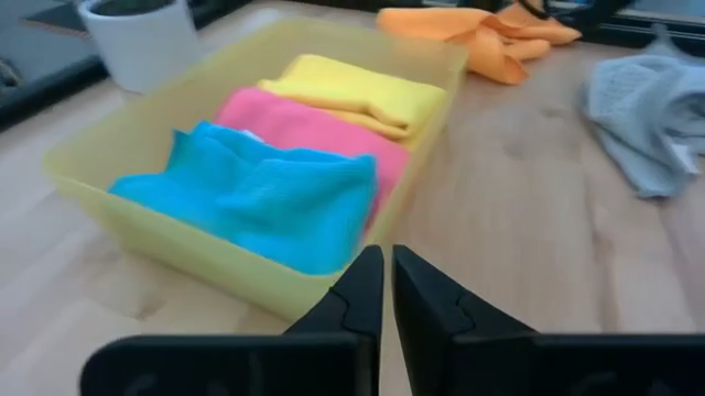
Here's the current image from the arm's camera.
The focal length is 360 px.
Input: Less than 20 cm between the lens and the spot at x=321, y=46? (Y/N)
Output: N
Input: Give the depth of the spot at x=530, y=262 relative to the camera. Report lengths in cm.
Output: About 22.4 cm from the camera.
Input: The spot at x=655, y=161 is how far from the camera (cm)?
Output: Approximately 28.4 cm.
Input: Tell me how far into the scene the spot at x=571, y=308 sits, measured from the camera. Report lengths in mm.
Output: Close to 201 mm.
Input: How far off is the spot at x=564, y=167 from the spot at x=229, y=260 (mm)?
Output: approx 266 mm
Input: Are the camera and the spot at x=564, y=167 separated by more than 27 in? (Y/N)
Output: N
